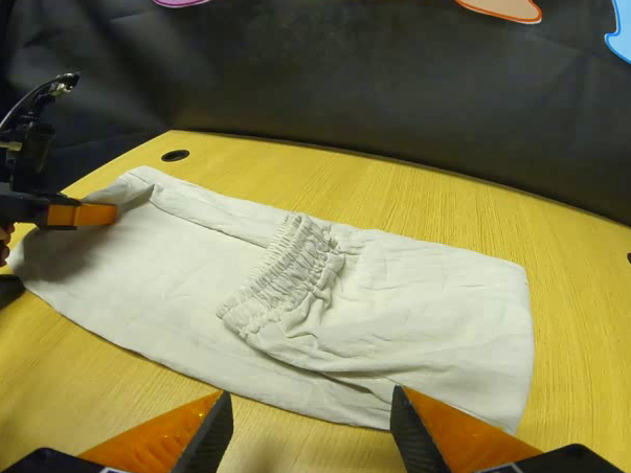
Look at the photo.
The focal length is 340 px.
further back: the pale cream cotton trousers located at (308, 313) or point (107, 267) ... point (107, 267)
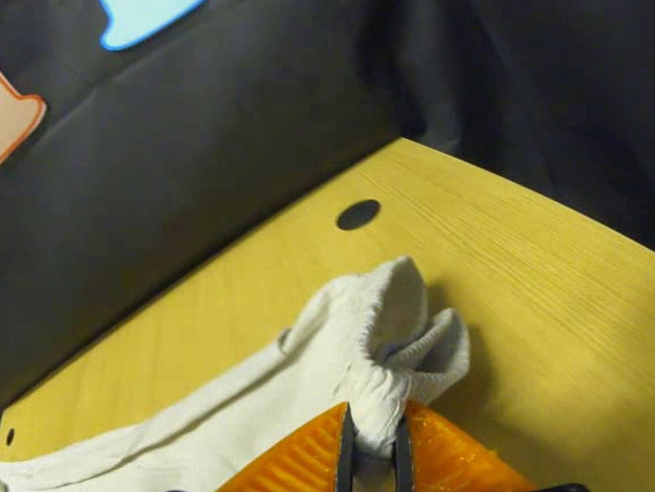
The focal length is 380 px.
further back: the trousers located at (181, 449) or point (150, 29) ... point (150, 29)
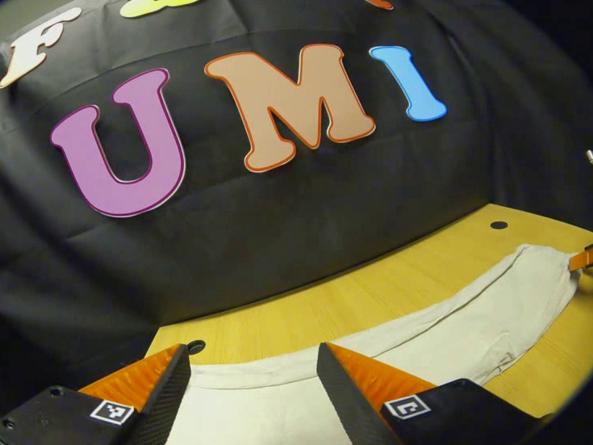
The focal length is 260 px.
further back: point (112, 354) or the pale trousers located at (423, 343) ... point (112, 354)
